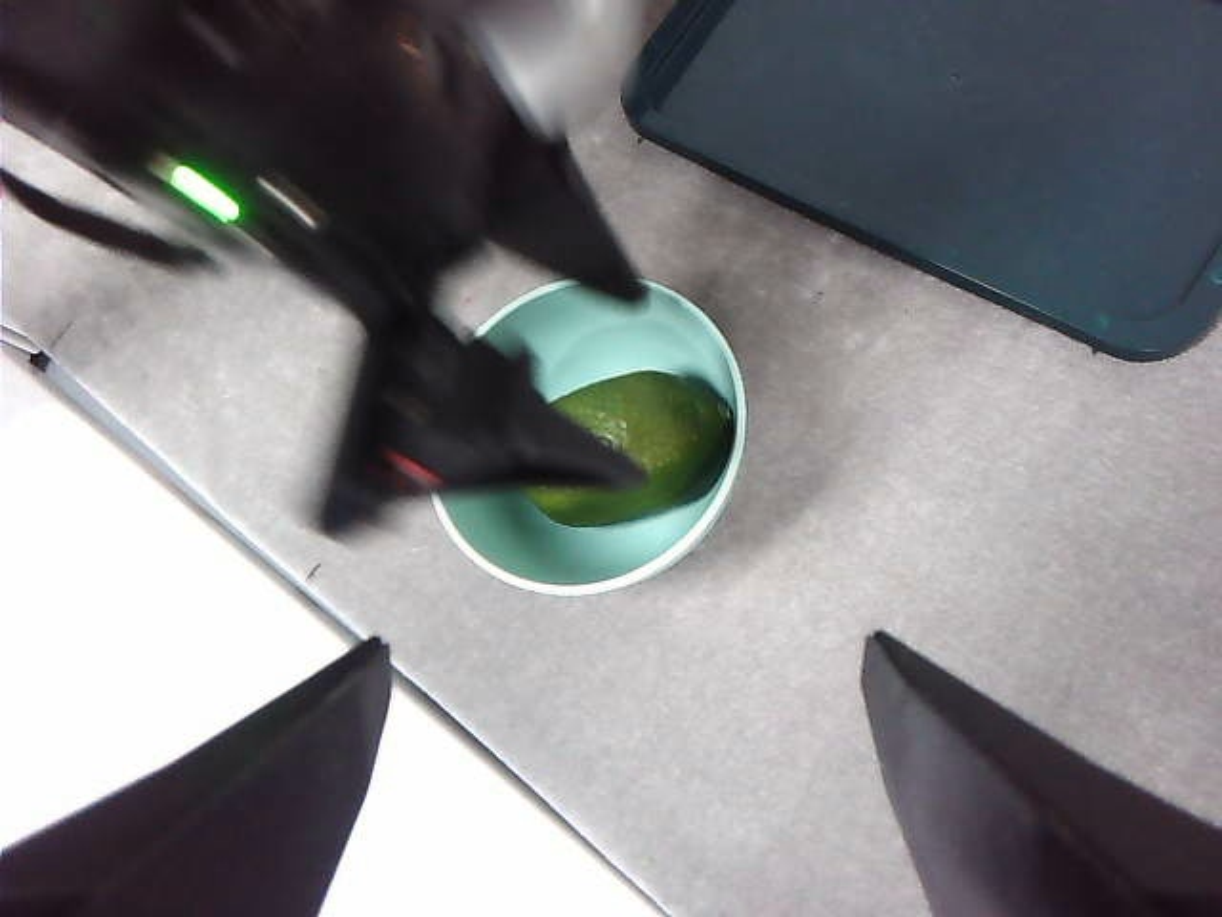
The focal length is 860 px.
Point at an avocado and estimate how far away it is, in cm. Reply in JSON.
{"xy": [663, 430], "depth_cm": 30.3}
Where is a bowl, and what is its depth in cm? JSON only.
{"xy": [575, 566], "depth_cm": 32.0}
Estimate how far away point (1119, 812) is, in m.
0.08
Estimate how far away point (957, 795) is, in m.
0.09
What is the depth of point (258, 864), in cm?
8.7
